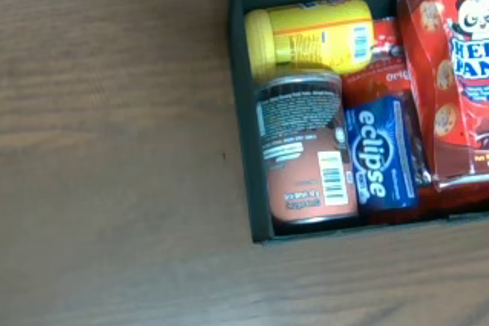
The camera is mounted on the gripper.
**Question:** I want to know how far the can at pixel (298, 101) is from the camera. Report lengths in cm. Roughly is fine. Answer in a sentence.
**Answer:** In this image, the depth of the can at pixel (298, 101) is roughly 34 cm.

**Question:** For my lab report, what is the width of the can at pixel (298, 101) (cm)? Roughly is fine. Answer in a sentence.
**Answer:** A gripper closing on the can at pixel (298, 101) needs an opening of about 6 cm.

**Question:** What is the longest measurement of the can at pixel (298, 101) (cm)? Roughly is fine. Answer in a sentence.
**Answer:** The estimated length of the can at pixel (298, 101) is 10 cm.

